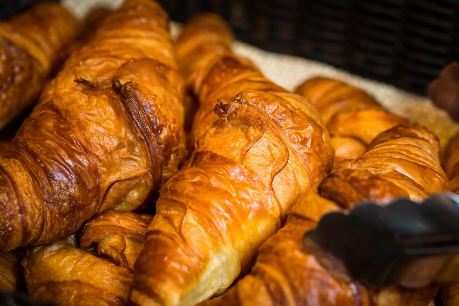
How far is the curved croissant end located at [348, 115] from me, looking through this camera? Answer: 40.4 centimetres, roughly.
